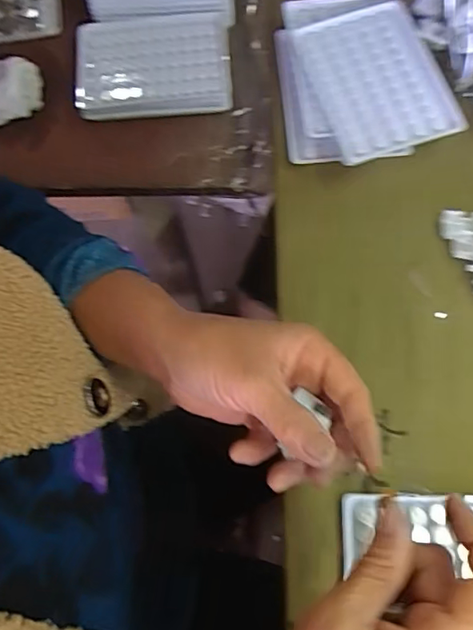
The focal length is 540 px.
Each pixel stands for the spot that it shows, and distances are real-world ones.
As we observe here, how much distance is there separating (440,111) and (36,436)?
36.2 centimetres

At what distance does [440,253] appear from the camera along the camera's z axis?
0.41 metres

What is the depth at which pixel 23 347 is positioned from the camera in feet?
1.00

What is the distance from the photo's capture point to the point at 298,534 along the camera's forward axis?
1.144 ft

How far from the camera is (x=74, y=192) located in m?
0.50

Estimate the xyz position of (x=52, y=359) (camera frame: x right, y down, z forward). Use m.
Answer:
(-0.104, 0.026, 0.314)

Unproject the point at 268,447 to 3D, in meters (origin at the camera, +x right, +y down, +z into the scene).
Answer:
(0.019, 0.077, 0.308)

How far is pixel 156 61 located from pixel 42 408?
13.36 inches

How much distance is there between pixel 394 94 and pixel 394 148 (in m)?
0.05

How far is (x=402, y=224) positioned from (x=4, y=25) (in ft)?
1.38

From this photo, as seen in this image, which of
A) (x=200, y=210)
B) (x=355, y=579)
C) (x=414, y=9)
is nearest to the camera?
(x=355, y=579)

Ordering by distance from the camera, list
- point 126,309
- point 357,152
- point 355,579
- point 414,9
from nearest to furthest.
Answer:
point 355,579
point 126,309
point 357,152
point 414,9

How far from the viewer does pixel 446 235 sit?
1.324 ft

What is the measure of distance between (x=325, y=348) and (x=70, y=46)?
1.358 ft

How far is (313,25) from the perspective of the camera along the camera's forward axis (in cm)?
44.5

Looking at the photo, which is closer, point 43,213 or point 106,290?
point 106,290

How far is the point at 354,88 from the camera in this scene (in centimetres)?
42.2

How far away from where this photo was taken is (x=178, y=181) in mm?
494

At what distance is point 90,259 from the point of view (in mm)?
353

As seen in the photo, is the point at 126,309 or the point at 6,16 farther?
the point at 6,16

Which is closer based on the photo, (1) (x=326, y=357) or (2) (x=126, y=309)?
(1) (x=326, y=357)

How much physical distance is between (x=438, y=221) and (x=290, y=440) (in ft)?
0.76

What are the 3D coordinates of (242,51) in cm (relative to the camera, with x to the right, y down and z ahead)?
(0.7, -24.7, 52.6)
